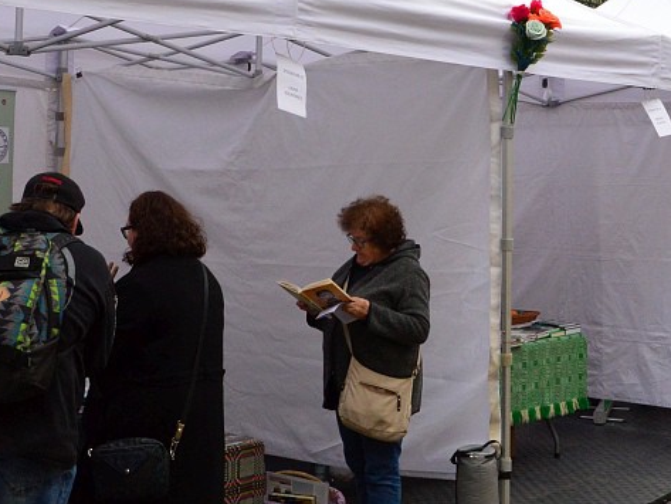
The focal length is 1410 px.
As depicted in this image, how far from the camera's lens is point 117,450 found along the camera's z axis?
190 inches

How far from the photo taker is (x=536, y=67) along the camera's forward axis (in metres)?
6.49

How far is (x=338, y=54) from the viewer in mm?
7574

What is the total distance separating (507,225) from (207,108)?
2298 mm

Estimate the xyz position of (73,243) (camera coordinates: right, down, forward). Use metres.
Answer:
(-0.82, -0.03, 4.52)

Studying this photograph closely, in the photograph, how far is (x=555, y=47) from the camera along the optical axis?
6.55m

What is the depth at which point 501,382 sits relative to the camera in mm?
6651

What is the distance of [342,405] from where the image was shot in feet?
19.7

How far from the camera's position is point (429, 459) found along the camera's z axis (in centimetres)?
749

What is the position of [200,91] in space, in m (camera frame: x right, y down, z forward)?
(-0.77, -0.92, 8.14)

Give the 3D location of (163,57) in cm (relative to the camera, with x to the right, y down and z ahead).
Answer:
(-91, -104, 759)

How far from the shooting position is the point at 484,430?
267 inches

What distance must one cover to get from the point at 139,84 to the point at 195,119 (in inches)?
17.3

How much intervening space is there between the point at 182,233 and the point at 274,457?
338 cm

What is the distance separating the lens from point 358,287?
5957 millimetres

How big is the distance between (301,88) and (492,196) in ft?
5.16

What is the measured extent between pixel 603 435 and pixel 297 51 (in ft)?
11.5
